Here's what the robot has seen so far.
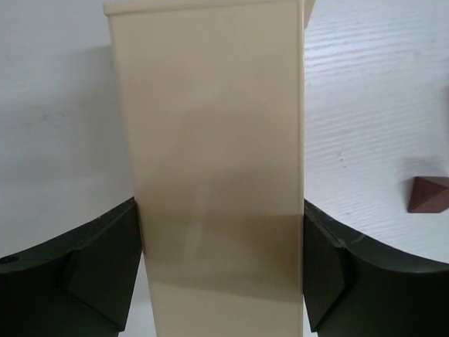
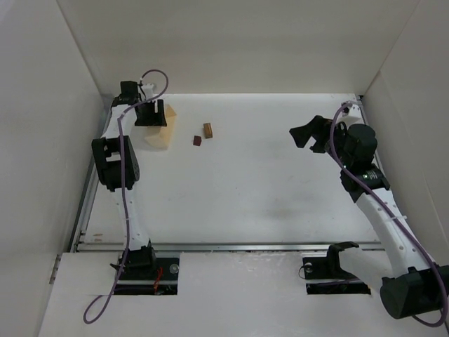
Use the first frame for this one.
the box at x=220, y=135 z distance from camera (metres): 0.116
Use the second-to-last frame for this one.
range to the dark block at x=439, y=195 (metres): 0.205
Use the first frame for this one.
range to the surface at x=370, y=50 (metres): 0.194
